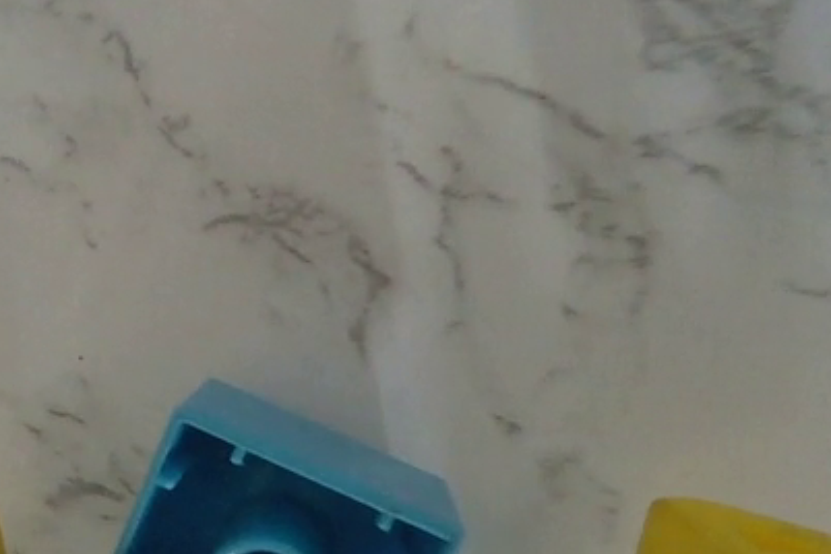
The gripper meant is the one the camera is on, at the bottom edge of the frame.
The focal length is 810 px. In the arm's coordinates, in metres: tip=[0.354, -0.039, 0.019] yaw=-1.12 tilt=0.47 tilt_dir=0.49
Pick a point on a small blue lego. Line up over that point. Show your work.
Small blue lego: pixel (234, 511)
Spot straight below the gripper: (319, 538)
Offset right in the picture ≈ -0.009 m
Offset up in the picture ≈ 0.003 m
Picture right, in the arm's axes = (cos(yaw), sin(yaw)) = (cos(-1.12), sin(-1.12)) = (0.436, -0.900)
Picture up, in the arm's axes = (-sin(yaw), cos(yaw)) = (0.900, 0.436)
Move = offset right * picture right + offset up * picture up = -0.009 * (0.436, -0.900) + 0.003 * (0.900, 0.436) = (-0.001, 0.009) m
New position = tip + move = (0.354, -0.039) + (-0.001, 0.009) = (0.353, -0.030) m
Distance to move = sqrt((-0.001)^2 + 0.009^2) = 0.009 m
Lined up to begin with (within 0.02 m)? 0.009 < 0.02, so yes
